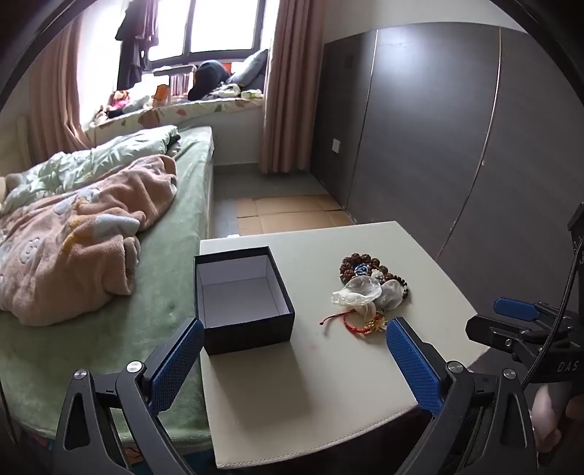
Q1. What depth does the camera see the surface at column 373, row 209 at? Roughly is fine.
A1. The range from the camera to the surface at column 373, row 209 is 114 cm.

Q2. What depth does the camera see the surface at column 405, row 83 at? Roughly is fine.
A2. The range from the camera to the surface at column 405, row 83 is 69 cm.

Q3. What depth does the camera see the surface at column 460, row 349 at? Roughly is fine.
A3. The range from the camera to the surface at column 460, row 349 is 25 cm.

